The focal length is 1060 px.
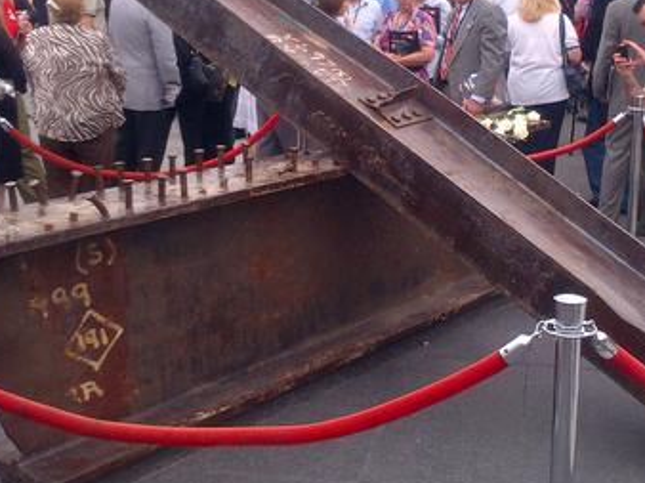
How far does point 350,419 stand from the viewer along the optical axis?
110 inches

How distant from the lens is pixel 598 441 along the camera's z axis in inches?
182

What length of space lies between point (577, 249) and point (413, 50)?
4233 millimetres

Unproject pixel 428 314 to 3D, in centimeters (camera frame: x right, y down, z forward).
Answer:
(58, 40, 581)

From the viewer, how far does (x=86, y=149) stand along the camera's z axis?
6546 millimetres

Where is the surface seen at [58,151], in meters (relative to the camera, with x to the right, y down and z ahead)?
(-1.65, -0.56, 6.61)

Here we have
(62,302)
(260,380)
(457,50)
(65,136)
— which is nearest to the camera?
(62,302)

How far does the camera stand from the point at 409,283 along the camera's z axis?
593 centimetres

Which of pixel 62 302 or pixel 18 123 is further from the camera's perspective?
pixel 18 123

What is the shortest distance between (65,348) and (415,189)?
1454 millimetres

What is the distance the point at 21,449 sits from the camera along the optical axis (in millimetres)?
4029

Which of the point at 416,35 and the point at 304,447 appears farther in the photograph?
the point at 416,35

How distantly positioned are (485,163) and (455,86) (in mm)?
3151

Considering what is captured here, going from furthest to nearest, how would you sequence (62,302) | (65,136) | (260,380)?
(65,136) > (260,380) > (62,302)

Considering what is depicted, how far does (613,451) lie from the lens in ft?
14.9

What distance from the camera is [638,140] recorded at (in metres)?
6.56

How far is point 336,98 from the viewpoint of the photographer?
406 centimetres

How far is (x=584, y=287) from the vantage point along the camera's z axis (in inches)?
149

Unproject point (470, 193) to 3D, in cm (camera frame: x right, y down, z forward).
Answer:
(55, -18, 391)

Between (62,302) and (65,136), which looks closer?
(62,302)

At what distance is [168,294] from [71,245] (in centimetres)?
60

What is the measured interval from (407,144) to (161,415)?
1.52 m

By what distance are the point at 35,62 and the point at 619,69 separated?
3.71 m
